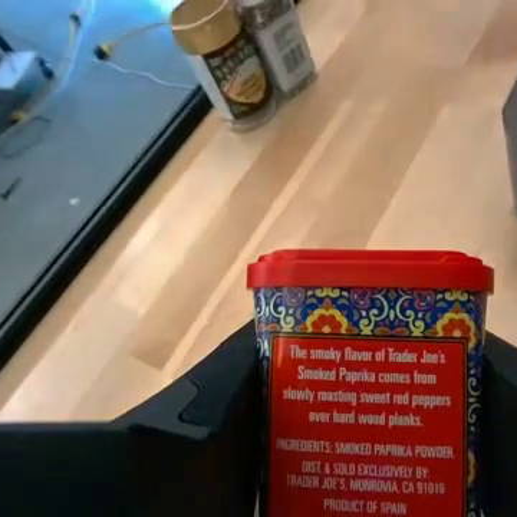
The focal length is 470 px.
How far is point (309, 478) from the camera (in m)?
0.078
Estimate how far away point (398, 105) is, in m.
0.409
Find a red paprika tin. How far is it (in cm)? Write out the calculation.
Location: (369, 381)
Opposite edges: (264, 382), (480, 382)
Apparent size = 480 - 264 = 216 px
Physical size ≈ 3.6 cm
Distance = focal length × physical size / apparent size = 470 × 3.6 / 216 = 7.8 cm
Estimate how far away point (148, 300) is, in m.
0.374
